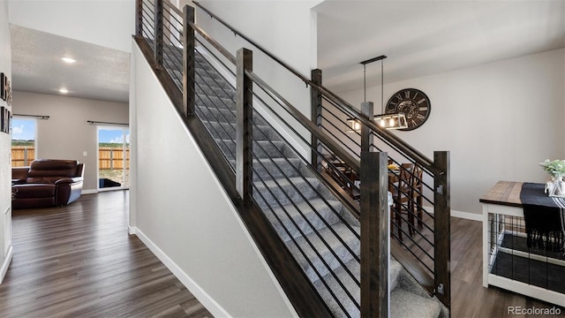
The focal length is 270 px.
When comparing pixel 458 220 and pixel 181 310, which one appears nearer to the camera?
pixel 181 310

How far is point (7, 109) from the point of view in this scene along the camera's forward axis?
8.66 ft

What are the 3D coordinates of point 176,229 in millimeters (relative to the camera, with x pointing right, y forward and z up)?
(-958, 2396, -632)

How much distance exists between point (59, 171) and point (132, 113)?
12.9 ft

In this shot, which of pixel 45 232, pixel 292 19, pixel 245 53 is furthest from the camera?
pixel 45 232

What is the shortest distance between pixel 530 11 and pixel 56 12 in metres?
5.25

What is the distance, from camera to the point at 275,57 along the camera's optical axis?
291cm

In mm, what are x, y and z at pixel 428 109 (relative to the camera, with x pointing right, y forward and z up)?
(2810, 5117, 959)

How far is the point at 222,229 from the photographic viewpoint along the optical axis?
174cm

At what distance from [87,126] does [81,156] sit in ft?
2.71

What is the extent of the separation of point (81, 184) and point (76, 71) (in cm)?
267

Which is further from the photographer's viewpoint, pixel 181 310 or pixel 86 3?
pixel 86 3

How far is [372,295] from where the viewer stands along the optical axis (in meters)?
1.03

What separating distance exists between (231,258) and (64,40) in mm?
3489

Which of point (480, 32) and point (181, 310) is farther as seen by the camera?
point (480, 32)

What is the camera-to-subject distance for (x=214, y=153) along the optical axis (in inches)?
76.8

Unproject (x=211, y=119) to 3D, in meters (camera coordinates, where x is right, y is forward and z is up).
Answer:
(-0.72, 2.70, 0.40)

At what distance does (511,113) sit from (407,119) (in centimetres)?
164

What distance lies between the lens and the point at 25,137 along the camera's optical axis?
6426 mm

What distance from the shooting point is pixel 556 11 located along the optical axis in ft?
9.25

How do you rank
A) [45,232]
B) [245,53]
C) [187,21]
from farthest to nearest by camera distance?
1. [45,232]
2. [187,21]
3. [245,53]

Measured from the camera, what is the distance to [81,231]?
368cm

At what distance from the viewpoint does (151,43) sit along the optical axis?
12.0 feet
